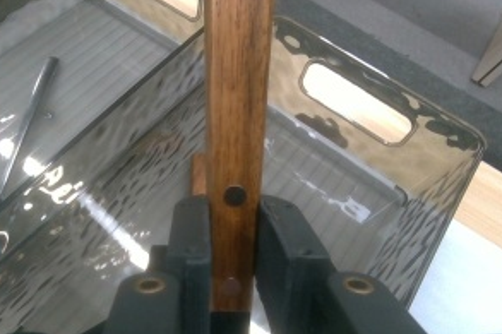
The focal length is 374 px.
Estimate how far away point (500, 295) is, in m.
0.260
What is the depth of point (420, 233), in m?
0.212
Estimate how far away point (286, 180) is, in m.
0.282
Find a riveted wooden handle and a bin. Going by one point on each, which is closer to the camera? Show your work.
Riveted wooden handle: at (235, 123), depth ≈ 8.3 cm
Bin: at (427, 201), depth ≈ 24.1 cm
Comparison: 8.3 < 24.1
Closer to the camera: riveted wooden handle
